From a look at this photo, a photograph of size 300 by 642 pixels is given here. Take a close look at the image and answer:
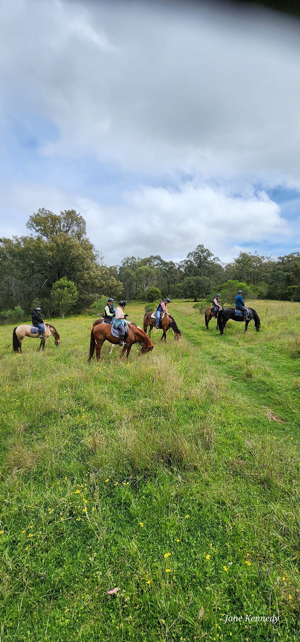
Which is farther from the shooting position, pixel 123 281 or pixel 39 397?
pixel 123 281

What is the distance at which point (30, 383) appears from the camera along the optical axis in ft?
19.4

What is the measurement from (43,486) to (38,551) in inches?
30.7

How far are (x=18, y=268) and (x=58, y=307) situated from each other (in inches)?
395

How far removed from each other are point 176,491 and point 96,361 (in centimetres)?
531

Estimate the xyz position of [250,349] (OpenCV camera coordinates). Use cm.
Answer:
(426, 122, 933)

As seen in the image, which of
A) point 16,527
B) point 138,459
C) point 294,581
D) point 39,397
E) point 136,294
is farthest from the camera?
point 136,294

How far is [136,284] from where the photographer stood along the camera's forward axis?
7094 cm

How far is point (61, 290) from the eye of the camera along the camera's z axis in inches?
1315

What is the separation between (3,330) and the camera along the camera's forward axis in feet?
72.1

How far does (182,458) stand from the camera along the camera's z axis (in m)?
3.24

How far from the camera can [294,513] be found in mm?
2441

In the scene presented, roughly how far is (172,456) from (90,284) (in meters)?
38.5

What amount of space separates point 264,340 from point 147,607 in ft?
33.3

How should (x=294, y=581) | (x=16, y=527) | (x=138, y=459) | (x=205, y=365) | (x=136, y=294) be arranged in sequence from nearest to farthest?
(x=294, y=581) → (x=16, y=527) → (x=138, y=459) → (x=205, y=365) → (x=136, y=294)

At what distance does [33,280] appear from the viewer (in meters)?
41.5

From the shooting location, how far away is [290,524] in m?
2.34

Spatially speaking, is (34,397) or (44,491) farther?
(34,397)

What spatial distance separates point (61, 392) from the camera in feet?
17.4

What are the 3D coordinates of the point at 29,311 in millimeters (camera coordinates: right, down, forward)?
(-21379, -1758, 39156)

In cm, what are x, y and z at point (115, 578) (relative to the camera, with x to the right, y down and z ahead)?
(-31, 232, 198)

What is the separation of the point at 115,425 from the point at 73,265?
3773 centimetres
